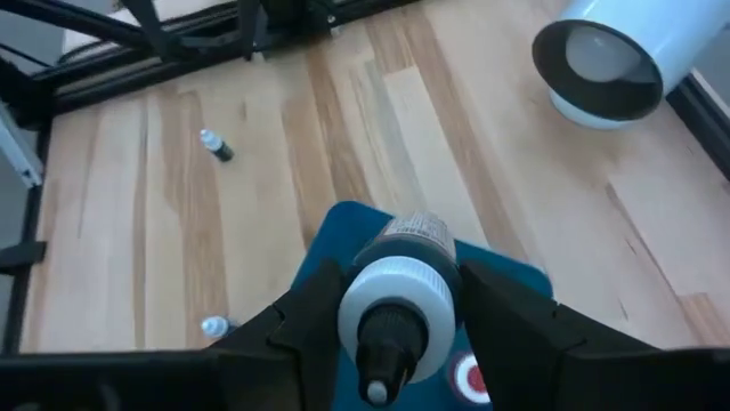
- Give me the depth of the white-capped food coloring bottle at x=399, y=299. Measure in centimetres. Roughly is fine.
- The white-capped food coloring bottle at x=399, y=299 has a depth from the camera of 8 centimeters.
